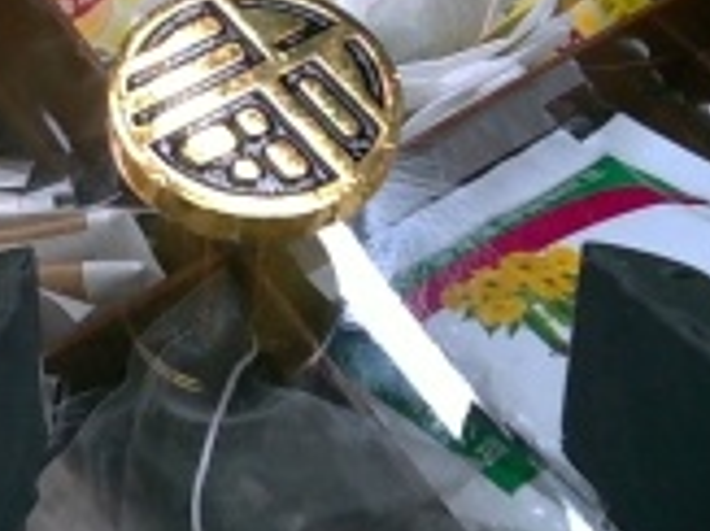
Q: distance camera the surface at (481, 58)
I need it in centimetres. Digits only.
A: 15.5
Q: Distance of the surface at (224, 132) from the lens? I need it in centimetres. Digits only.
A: 10.0
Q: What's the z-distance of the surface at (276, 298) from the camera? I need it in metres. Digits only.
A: 0.128
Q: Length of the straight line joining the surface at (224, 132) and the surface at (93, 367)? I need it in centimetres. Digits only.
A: 3.9
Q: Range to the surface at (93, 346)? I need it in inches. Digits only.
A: 4.7
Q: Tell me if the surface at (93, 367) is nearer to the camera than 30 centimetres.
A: Yes.
